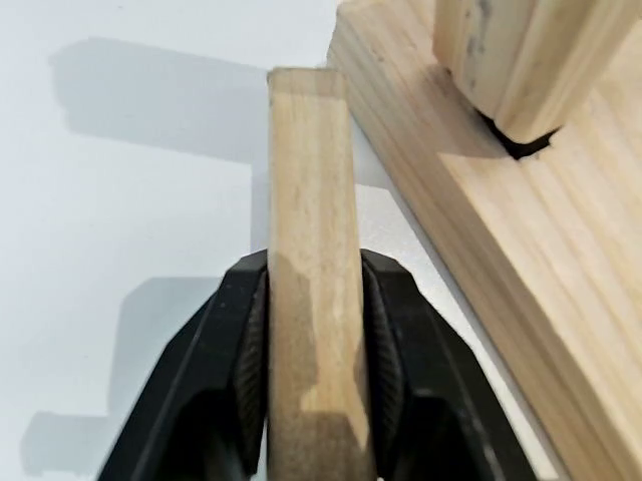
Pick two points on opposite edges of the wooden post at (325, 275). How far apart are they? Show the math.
Actual size: about 2.2 cm
Opposite edges: (270, 275), (360, 275)
Size in pixels = 360 - 270 = 90 px
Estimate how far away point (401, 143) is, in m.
0.09
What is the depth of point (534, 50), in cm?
5.4
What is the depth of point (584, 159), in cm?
8.0
